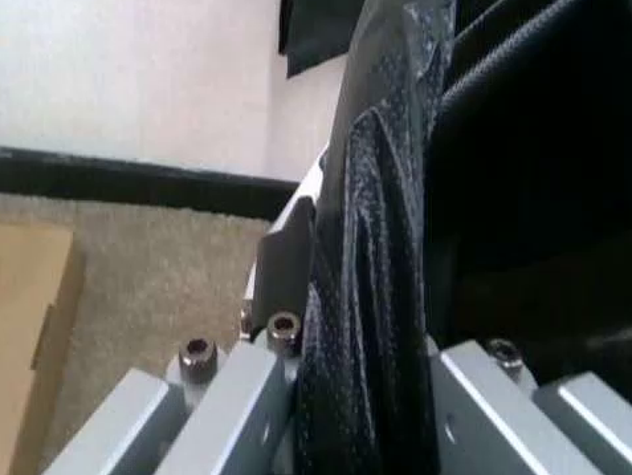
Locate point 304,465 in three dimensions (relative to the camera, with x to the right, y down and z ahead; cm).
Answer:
(-0.3, 3.6, 9.0)

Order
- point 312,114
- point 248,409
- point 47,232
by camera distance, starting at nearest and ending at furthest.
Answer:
1. point 248,409
2. point 47,232
3. point 312,114

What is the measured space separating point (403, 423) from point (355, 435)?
1.0 cm

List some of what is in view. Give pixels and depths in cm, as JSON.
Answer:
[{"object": "bag", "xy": [371, 340], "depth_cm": 8.9}]

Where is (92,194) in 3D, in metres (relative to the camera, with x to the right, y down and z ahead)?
(-0.273, -0.039, 0.502)

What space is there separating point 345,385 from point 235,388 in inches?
0.90

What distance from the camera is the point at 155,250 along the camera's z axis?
0.501m

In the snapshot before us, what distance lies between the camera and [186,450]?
0.065m

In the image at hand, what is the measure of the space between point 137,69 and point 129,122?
55mm

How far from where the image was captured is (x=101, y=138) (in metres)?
0.465

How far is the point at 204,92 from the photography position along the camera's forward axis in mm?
450

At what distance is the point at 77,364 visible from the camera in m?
0.414

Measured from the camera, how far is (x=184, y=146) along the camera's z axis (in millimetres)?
488

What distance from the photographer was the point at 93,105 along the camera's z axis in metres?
0.439

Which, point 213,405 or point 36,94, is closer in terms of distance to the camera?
point 213,405

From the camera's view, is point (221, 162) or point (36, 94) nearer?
point (36, 94)

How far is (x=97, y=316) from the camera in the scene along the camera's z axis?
0.443 meters

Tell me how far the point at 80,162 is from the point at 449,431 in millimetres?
503
